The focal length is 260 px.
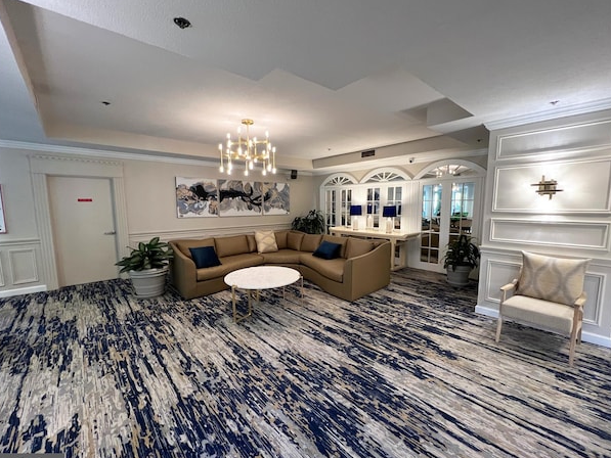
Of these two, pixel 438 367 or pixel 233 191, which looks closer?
pixel 438 367

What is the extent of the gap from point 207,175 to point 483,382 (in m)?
5.68

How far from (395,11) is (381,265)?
137 inches

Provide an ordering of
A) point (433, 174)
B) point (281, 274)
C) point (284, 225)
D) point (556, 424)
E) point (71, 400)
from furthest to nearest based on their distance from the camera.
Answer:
point (284, 225) → point (433, 174) → point (281, 274) → point (71, 400) → point (556, 424)

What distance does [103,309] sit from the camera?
3622mm

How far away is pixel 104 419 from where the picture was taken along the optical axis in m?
1.81

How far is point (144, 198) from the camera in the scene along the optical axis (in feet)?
16.7

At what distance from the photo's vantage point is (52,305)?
12.3ft

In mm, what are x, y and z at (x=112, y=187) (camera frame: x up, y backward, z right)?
(741, -4858, -3498)

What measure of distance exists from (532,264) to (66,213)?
6.83 m

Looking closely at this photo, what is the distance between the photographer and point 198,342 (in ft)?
9.09

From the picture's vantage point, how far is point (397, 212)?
19.2 ft

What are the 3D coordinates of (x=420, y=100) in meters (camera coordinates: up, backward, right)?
(1.42, -2.90, 1.28)

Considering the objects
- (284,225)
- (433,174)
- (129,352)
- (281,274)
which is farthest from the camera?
(284,225)

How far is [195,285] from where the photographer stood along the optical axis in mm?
3986

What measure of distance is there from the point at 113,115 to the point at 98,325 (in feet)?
8.64

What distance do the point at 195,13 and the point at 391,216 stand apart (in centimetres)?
501

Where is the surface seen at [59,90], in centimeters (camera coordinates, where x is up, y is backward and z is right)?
(139, -274, -247)

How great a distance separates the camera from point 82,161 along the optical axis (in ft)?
14.9

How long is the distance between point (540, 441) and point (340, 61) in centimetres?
278

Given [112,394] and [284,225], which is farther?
[284,225]

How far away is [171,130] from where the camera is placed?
415 cm

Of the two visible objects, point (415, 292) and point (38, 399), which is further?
point (415, 292)
